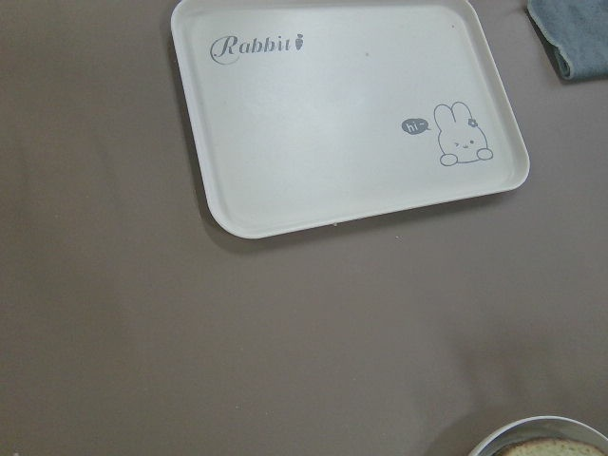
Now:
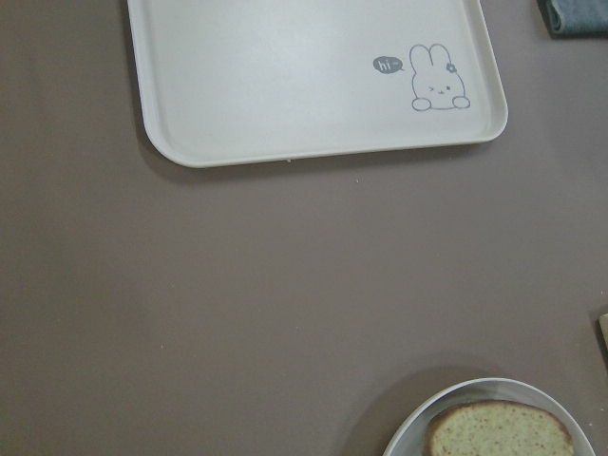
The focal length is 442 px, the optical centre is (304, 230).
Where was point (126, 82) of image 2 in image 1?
[187, 165]
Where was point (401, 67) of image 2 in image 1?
[427, 127]
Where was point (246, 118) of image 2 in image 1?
[294, 188]
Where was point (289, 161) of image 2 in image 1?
[335, 224]
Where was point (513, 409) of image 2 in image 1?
[562, 445]
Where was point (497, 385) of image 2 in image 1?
[545, 422]
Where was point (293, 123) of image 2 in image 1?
[335, 189]
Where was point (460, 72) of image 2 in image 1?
[481, 126]
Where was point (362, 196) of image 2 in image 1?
[403, 250]
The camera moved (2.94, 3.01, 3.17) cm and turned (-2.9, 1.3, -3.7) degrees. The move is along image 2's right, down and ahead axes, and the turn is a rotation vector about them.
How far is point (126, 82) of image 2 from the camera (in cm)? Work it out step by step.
Match in image 1: (187, 165)
Lens distortion: small
With the camera's turn undone = (187, 165) rotated by (2.9, -1.3, 3.7) degrees = (180, 134)
Shift in x = 180 − 126 = 54 px
Pixels from centre = 180 − 304 = -124 px
Depth = (focal length × move right − pixels from centre × move ahead) / shift = (442 × 2.94 − (-124) × 3.17) / 54 = (1299.48 − (-393.08)) / 54 = 1692.56 / 54 = 31.3 cm
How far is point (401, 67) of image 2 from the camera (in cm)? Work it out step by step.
Match in image 1: (427, 127)
Lens distortion: small
With the camera's turn undone = (427, 127) rotated by (2.9, -1.3, 3.7) degrees = (425, 112)
Shift in y = 112 − 67 = 45 px
Pixels from centre = 112 − 230 = -118 px
Depth = (focal length × move down − pixels from centre × move ahead) / shift = (442 × 3.01 − (-118) × 3.17) / 45 = (1330.42 − (-374.06)) / 45 = 1704.48 / 45 = 37.9 cm
